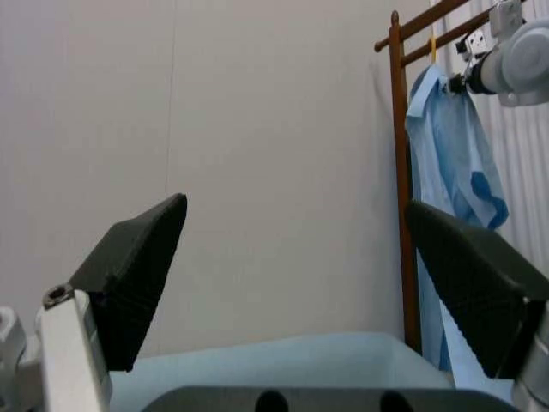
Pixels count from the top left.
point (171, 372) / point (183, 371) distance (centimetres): 2.3
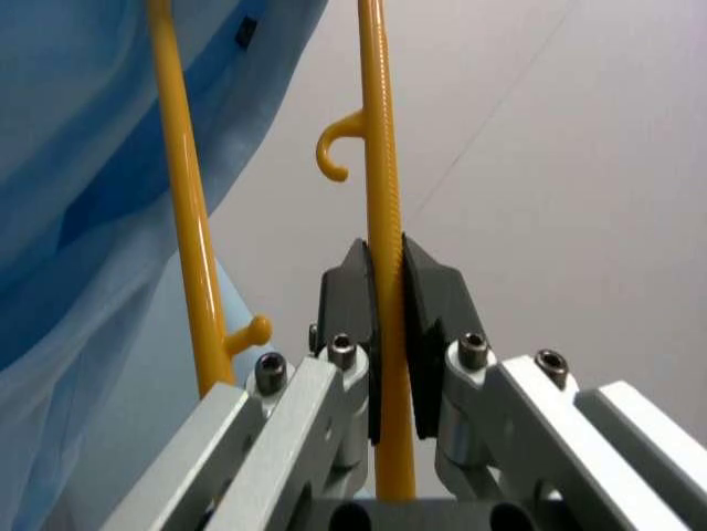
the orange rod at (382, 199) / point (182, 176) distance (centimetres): 7.2
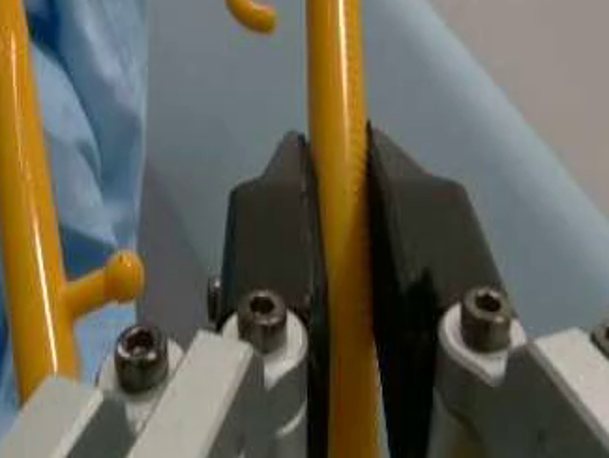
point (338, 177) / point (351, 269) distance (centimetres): 1.5
